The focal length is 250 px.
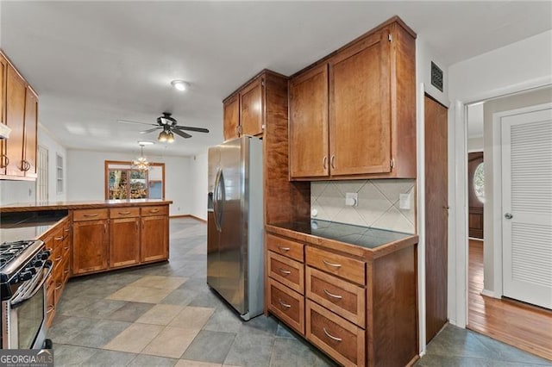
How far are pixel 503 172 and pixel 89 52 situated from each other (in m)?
4.15

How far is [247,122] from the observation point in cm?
267

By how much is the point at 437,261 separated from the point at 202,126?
4.13m

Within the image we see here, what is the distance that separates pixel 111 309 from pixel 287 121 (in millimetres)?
2599

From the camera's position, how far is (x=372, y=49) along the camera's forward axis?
1.76 metres

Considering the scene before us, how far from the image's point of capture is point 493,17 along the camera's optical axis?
1.60m

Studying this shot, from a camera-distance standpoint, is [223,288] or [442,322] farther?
[223,288]

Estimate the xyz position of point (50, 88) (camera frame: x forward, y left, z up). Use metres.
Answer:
(2.74, 2.49, 1.05)

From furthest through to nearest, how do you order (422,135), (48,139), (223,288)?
(48,139), (223,288), (422,135)

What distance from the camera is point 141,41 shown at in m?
1.88

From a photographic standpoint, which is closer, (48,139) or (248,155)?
(248,155)

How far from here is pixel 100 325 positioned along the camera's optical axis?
7.32ft

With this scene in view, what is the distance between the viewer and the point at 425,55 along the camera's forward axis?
1890mm

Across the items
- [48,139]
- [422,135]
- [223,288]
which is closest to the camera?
[422,135]

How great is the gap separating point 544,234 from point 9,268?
4182 mm

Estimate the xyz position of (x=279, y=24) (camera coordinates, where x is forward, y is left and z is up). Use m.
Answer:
(1.69, -0.02, 1.08)

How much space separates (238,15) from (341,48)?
0.85 m

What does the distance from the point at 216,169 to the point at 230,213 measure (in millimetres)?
555

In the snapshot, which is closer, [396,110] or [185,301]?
[396,110]

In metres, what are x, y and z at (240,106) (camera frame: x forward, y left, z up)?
(2.80, 0.40, 0.87)

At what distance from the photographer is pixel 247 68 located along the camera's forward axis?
234 cm

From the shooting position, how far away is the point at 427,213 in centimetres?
189

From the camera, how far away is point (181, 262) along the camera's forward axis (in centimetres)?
406
